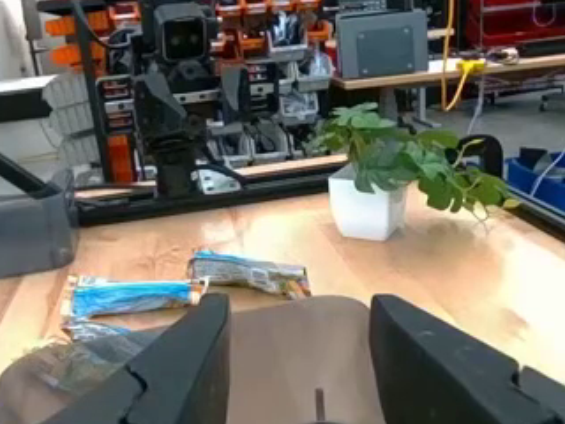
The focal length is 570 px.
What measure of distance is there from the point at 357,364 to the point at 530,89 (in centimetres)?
472.4

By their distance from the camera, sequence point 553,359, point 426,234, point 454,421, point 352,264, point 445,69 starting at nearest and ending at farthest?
point 454,421 → point 553,359 → point 352,264 → point 426,234 → point 445,69

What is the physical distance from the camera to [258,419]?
335 millimetres

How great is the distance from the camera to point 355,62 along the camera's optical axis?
7.454 ft

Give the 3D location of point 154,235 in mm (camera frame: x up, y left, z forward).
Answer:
(-28, 152, 668)

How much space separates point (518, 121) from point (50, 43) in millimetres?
2953

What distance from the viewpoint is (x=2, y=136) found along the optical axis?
12.345ft

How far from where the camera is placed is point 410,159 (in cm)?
52.5

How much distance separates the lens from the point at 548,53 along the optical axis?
2566 millimetres

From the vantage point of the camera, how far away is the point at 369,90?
247.3 centimetres

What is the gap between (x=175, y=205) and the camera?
2.394 ft

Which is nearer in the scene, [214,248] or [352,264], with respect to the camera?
[352,264]

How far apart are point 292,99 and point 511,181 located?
4.085 feet

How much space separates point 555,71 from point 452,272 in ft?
7.52

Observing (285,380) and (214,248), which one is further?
(214,248)

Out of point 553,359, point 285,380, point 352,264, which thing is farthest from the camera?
point 352,264

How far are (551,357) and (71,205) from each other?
0.51 metres

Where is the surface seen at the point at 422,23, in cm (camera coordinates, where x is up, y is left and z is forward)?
(72.9, -53.9, 226.2)

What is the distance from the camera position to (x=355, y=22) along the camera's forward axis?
2.23 metres

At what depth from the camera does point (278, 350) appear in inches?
12.60

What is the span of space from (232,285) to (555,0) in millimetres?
4316

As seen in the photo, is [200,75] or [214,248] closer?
[200,75]

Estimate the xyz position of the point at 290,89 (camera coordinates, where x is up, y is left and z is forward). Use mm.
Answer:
(484, -26, 2275)
